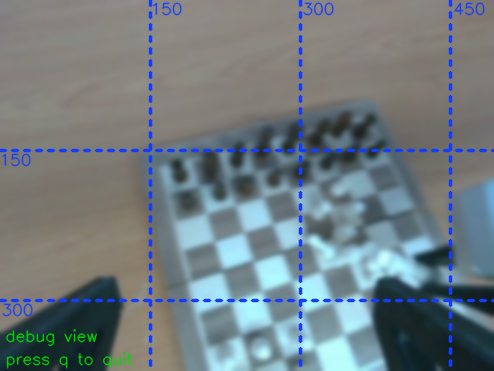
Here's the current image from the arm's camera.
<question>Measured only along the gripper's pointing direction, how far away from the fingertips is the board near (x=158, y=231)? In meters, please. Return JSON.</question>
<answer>{"value_m": 0.176}</answer>
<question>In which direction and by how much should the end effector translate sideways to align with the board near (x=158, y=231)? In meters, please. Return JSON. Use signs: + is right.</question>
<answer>{"right_m": -0.085}</answer>
